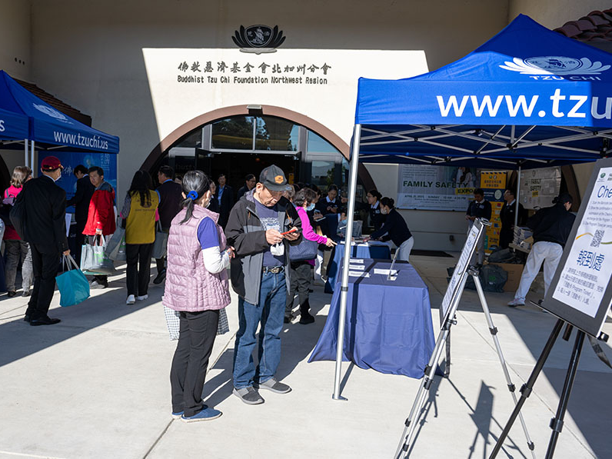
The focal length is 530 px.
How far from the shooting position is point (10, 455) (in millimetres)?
2920

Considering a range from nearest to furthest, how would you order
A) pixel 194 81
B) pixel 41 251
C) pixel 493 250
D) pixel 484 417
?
pixel 484 417
pixel 41 251
pixel 493 250
pixel 194 81

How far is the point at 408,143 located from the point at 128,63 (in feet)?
26.4

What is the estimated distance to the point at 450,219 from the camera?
13028 millimetres

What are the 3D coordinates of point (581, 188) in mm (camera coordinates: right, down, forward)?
(4132, -612, 8288)

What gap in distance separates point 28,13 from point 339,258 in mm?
10161

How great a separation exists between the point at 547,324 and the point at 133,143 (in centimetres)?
951

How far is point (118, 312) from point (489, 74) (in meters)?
4.66

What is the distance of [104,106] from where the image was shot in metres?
12.3

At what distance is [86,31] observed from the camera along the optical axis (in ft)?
40.3

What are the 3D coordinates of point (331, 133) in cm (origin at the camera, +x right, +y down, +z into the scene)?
(57, -217, 1209)

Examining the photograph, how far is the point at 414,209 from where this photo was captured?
12980mm

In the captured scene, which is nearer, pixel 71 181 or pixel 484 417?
pixel 484 417

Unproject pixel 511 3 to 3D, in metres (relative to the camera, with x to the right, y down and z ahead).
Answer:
(4.51, -4.97, 12.02)

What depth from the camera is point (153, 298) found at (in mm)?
6968

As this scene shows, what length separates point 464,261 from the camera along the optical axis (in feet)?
11.2

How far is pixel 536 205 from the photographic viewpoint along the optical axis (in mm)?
10208

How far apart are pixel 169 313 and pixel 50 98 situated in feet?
31.8

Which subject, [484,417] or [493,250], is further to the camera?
[493,250]

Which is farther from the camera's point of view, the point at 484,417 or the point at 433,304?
the point at 433,304

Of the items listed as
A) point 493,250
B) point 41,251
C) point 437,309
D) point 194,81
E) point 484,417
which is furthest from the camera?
point 194,81

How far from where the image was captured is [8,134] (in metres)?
6.21

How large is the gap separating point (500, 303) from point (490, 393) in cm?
380
